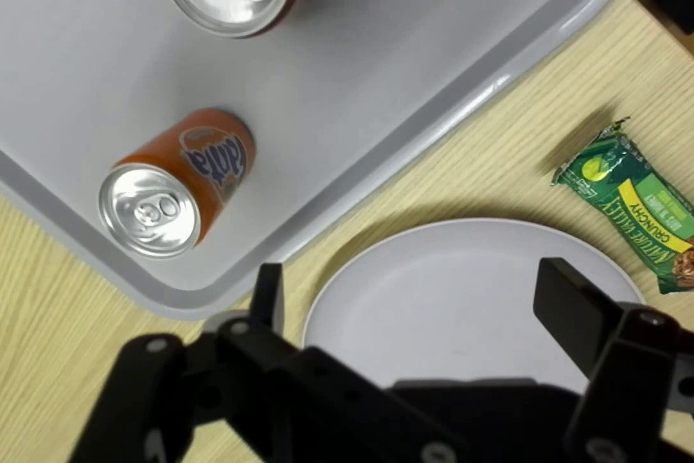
Operator: Does the orange Fanta can at <189, 170> fit in 2.4cm of space side to side? Write 1 for yes and 0 for no.
Robot: 0
Operator: Identify whichever of the Nature Valley bar at <645, 206> and the grey plate at <459, 308> lies farther from the camera. Tell me briefly.
Robot: Probably the grey plate.
Operator: Of the orange Fanta can at <189, 170> and the grey tray at <343, 90>, which is a longer way from the camera? Answer in a sentence.
Robot: I think the grey tray.
